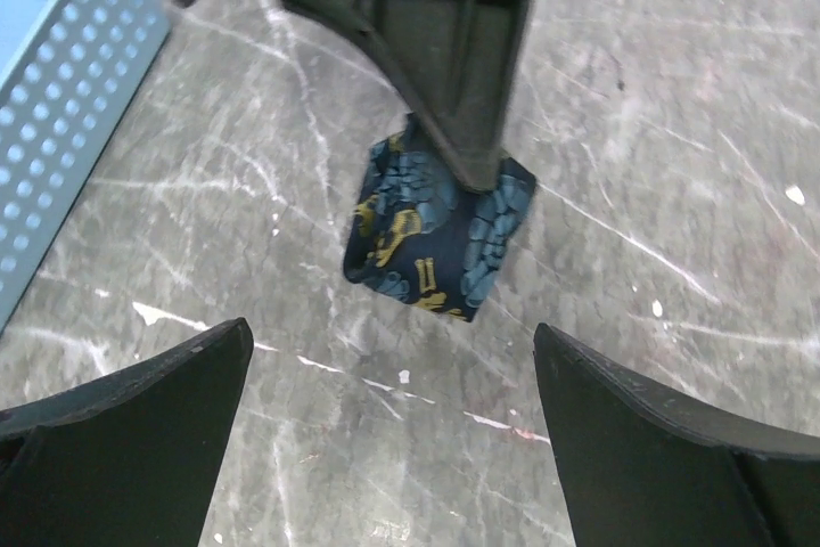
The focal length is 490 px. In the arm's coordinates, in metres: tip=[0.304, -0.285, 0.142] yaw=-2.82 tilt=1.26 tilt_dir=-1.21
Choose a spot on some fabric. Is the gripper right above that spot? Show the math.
Fabric: at (434, 230)
Where the gripper would land: (430, 393)
Gap right in the picture ≈ 0.010 m
Gap up in the picture ≈ 0.056 m
Picture right, in the arm's axes = (cos(yaw), sin(yaw)) = (cos(-2.82), sin(-2.82)) = (-0.949, -0.316)
Picture up, in the arm's axes = (-sin(yaw), cos(yaw)) = (0.316, -0.949)
Move = gap right * picture right + gap up * picture up = 0.010 * (-0.949, -0.316) + 0.056 * (0.316, -0.949) = (0.008, -0.056) m
New position = tip + move = (0.304, -0.285) + (0.008, -0.056) = (0.312, -0.341) m
Length of the move = sqrt(0.008^2 + (-0.056)^2) = 0.057 m
Lined up (within 0.02 m)? 0.057 >= 0.02, so no
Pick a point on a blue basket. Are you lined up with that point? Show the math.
Blue basket: at (38, 62)
Where the gripper would land: (430, 393)
Gap right in the picture ≈ -0.219 m
Gap up in the picture ≈ 0.177 m
Picture right, in the arm's axes = (cos(yaw), sin(yaw)) = (cos(-2.82), sin(-2.82)) = (-0.949, -0.316)
Picture up, in the arm's axes = (-sin(yaw), cos(yaw)) = (0.316, -0.949)
Move = gap right * picture right + gap up * picture up = -0.219 * (-0.949, -0.316) + 0.177 * (0.316, -0.949) = (0.264, -0.099) m
New position = tip + move = (0.304, -0.285) + (0.264, -0.099) = (0.568, -0.384) m
Length of the move = sqrt(0.264^2 + (-0.099)^2) = 0.282 m
Lined up (within 0.02 m)? 0.282 >= 0.02, so no
